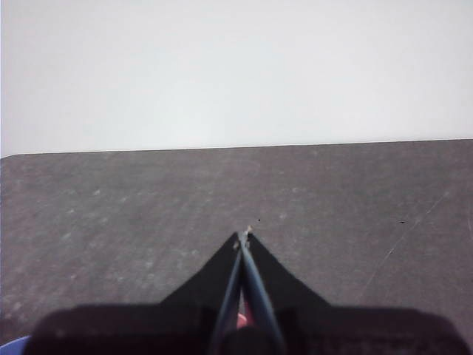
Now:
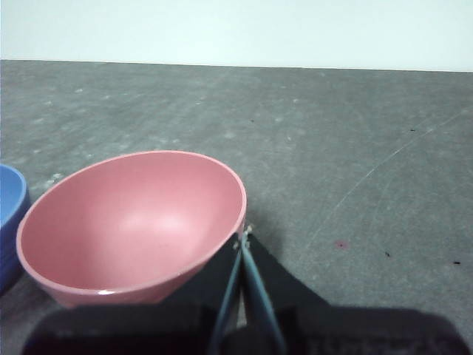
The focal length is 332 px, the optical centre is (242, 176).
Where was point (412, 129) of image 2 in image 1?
[402, 221]
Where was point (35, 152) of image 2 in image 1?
[71, 278]
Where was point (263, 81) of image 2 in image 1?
[263, 166]
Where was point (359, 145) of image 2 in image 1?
[357, 245]
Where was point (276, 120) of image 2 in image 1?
[281, 217]
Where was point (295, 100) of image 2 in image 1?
[294, 189]
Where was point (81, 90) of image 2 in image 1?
[99, 192]
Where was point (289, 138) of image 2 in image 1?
[295, 240]
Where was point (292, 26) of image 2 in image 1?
[283, 112]
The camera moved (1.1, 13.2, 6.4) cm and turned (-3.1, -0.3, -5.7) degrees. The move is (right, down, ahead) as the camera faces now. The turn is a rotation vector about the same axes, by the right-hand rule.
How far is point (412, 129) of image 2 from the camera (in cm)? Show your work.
Match in image 1: (402, 221)
Lens distortion: small
Without the rotation = (402, 221) rotated by (3.1, 0.3, 5.7) degrees = (399, 219)
Parallax in y = 219 − 129 = 90 px
Pixels from centre = 219 − 176 = 43 px
Depth = (focal length × move down − pixels from centre × move ahead) ÷ parallax = (332 × 13.2 − 43 × 6.4) ÷ 90 = (4382.4 − 275.2) ÷ 90 = 4107.2 ÷ 90 = 45.6 cm
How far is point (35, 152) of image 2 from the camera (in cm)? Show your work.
Match in image 1: (71, 278)
Lens distortion: small
Without the rotation = (71, 278) rotated by (3.1, 0.3, 5.7) degrees = (67, 241)
Parallax in y = 241 − 152 = 89 px
Pixels from centre = 241 − 176 = 65 px
Depth = (focal length × move down − pixels from centre × move ahead) ÷ parallax = (332 × 13.2 − 65 × 6.4) ÷ 89 = (4382.4 − 416) ÷ 89 = 3966.4 ÷ 89 = 44.6 cm
